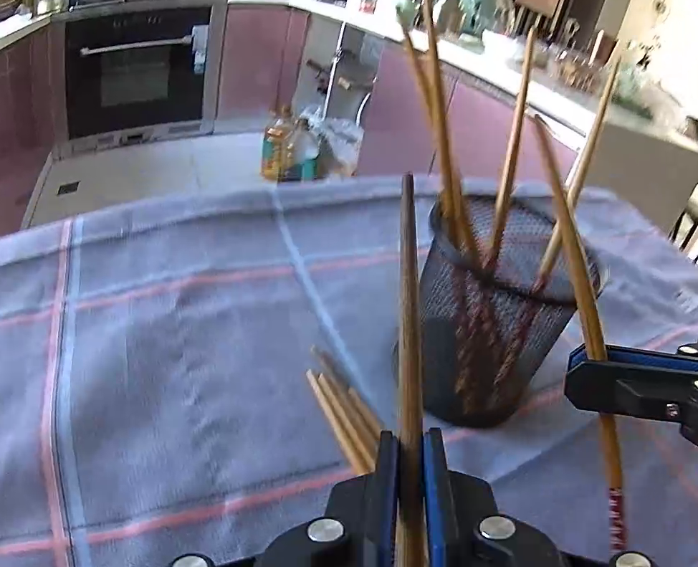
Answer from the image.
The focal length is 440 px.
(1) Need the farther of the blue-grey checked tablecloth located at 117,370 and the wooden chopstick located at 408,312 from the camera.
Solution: The blue-grey checked tablecloth
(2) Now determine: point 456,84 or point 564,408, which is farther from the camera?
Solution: Point 456,84
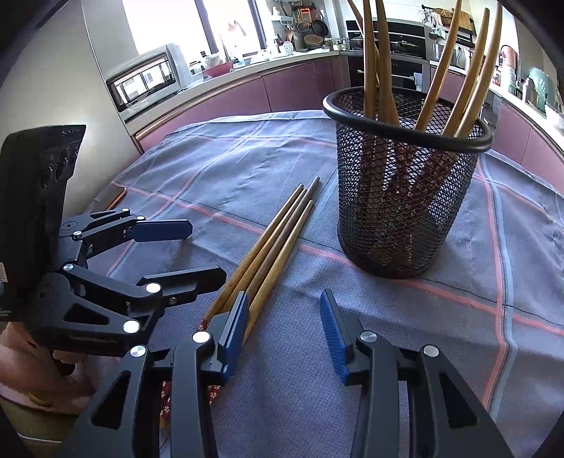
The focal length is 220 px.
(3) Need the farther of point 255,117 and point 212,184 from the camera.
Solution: Point 255,117
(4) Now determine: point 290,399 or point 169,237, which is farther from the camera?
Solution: Point 169,237
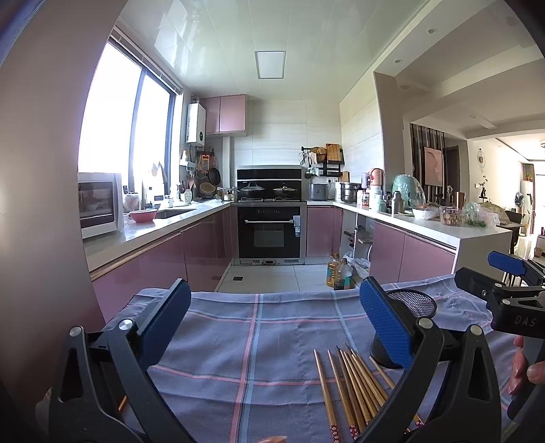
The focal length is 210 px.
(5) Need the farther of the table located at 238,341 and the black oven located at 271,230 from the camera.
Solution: The black oven
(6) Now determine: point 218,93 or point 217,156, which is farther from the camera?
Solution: Point 217,156
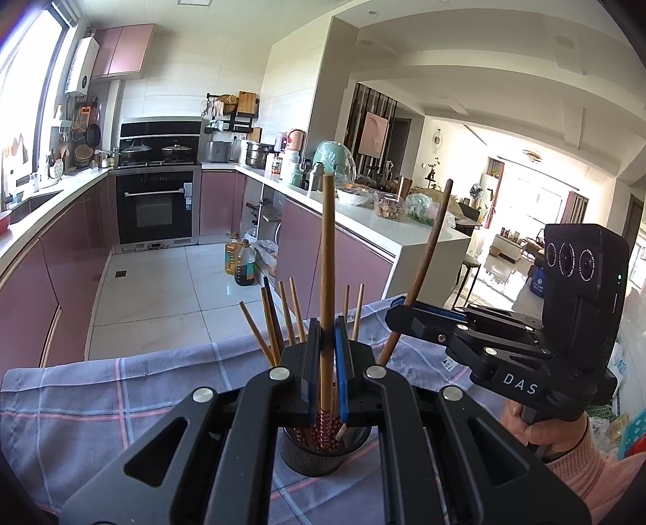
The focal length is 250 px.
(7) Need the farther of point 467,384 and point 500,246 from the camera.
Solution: Point 500,246
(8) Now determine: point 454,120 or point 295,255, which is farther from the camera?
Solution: Point 454,120
